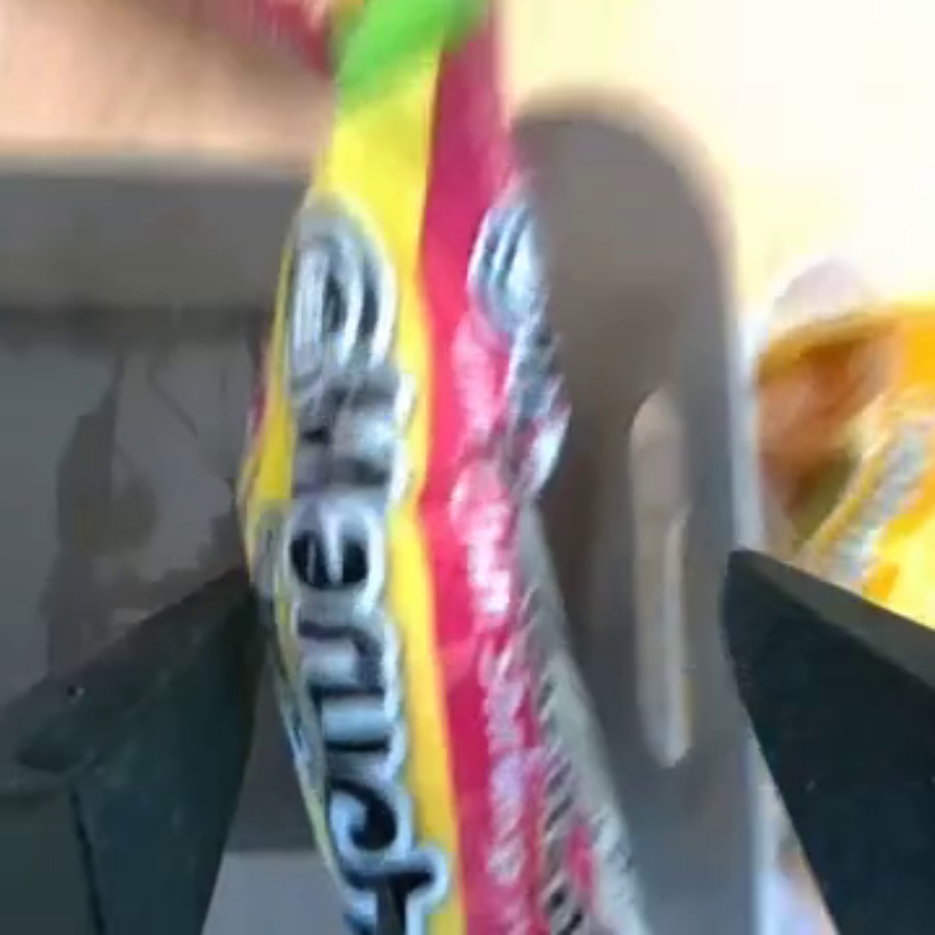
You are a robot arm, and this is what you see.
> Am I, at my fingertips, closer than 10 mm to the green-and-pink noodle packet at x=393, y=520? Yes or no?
No
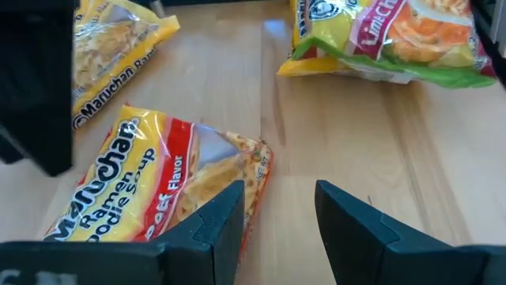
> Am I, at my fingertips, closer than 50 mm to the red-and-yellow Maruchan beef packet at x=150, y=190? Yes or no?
No
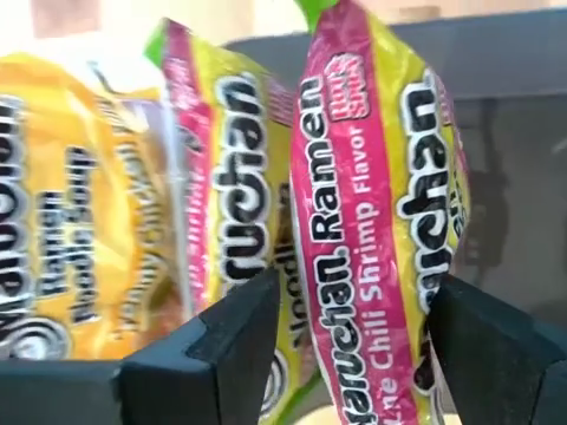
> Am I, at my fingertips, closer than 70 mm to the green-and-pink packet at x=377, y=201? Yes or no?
Yes
